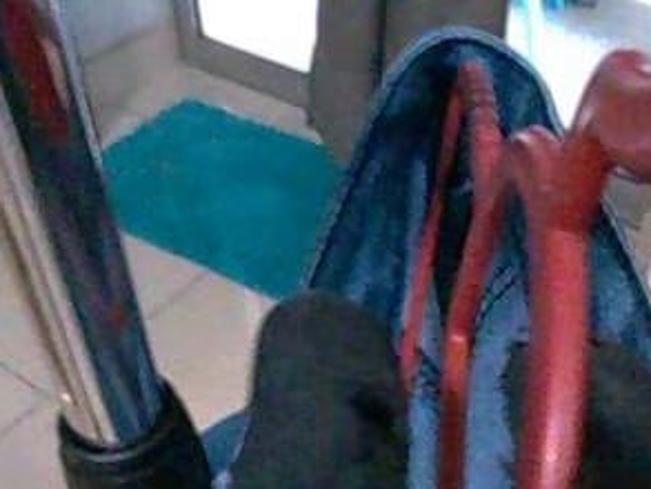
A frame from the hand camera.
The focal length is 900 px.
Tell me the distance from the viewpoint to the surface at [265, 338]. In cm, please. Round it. 8 cm
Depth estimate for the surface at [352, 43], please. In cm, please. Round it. 122 cm
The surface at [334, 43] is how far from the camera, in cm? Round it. 124 cm
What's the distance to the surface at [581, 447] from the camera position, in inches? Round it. 3 in
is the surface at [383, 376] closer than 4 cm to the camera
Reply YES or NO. NO
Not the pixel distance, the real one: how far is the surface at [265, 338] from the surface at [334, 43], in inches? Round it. 47 in
